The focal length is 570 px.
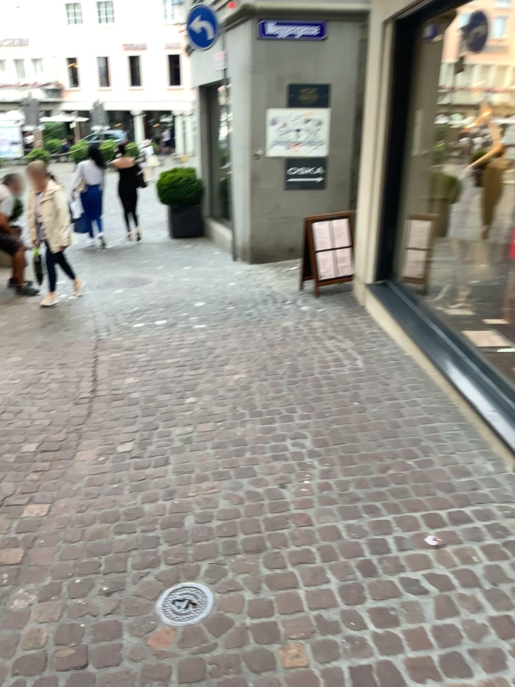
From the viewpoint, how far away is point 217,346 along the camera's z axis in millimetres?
4680

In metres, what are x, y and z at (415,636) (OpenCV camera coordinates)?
(0.51, 0.96, 1.84)

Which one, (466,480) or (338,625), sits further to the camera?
(466,480)

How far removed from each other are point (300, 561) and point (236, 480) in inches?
25.6

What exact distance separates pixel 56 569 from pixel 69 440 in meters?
1.09

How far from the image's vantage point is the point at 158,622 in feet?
6.35

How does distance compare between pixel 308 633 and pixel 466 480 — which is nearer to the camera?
pixel 308 633

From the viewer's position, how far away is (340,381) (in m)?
3.88

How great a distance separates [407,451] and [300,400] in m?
0.86

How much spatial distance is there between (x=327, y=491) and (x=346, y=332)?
94.9 inches

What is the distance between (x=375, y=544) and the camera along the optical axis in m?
2.26

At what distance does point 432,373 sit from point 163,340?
87.6 inches

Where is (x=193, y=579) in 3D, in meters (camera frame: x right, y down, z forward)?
(-0.24, 0.91, 2.12)

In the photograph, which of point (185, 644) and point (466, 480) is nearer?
point (185, 644)

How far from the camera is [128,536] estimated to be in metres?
2.37

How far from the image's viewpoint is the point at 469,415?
3.26 metres

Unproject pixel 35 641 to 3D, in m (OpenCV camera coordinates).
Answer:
(-0.72, 0.99, 1.86)

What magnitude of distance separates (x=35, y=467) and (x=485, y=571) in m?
2.15

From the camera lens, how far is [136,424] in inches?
133

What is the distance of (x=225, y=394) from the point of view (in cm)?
376

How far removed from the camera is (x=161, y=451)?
307 cm
